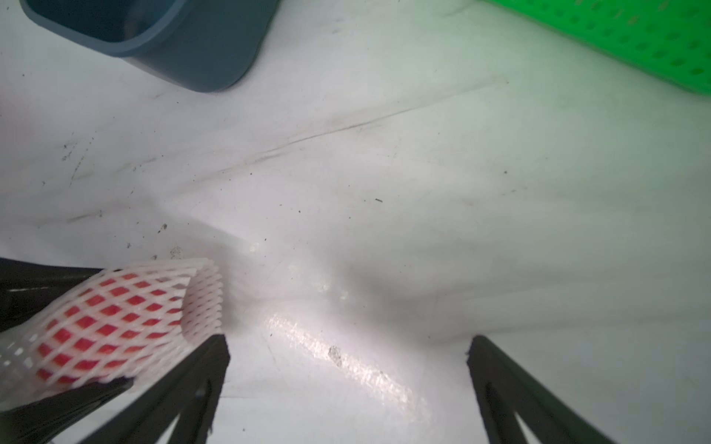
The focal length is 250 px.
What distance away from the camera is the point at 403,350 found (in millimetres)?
145

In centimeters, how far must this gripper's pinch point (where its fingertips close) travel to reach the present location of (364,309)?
5.8

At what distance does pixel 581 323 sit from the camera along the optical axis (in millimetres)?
125

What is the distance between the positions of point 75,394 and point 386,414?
0.489ft

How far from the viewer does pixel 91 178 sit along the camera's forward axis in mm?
224

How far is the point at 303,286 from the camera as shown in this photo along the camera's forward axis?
0.163 metres

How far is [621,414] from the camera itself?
4.64 inches

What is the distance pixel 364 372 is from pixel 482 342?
0.084 metres

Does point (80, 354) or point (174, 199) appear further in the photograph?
point (174, 199)

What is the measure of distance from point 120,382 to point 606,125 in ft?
0.898

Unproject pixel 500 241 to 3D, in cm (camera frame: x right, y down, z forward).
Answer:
(8.4, 1.5, 13.8)

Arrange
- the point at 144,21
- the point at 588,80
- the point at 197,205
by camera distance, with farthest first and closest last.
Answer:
the point at 144,21 → the point at 197,205 → the point at 588,80

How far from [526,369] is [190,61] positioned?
9.86 inches

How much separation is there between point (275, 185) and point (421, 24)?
138mm

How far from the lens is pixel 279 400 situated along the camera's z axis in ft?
0.523

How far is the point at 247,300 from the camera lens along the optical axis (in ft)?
0.565

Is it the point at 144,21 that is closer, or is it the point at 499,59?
the point at 499,59

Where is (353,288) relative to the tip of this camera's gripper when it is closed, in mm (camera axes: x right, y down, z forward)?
(3, -7, 60)

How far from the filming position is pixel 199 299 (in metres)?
0.162

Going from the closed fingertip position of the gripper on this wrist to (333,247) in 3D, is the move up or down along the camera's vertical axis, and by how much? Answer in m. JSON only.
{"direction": "up", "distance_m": 0.030}

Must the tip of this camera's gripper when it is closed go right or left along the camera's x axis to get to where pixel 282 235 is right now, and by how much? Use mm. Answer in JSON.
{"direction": "left", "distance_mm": 45}

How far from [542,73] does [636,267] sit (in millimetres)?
105

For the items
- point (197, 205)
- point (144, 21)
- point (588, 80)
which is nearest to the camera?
point (588, 80)

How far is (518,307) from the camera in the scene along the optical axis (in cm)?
13.2

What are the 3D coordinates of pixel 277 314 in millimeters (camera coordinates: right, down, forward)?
(-46, 63, 166)

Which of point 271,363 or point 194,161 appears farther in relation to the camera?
point 194,161

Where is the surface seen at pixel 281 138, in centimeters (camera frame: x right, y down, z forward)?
(-4.7, -5.0, 17.8)
